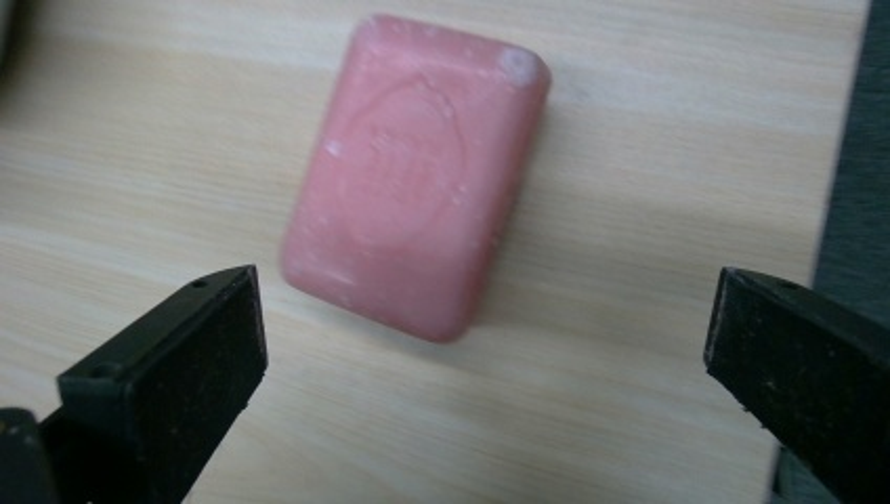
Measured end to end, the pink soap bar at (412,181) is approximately 8 cm.
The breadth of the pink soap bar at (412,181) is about 5 cm.
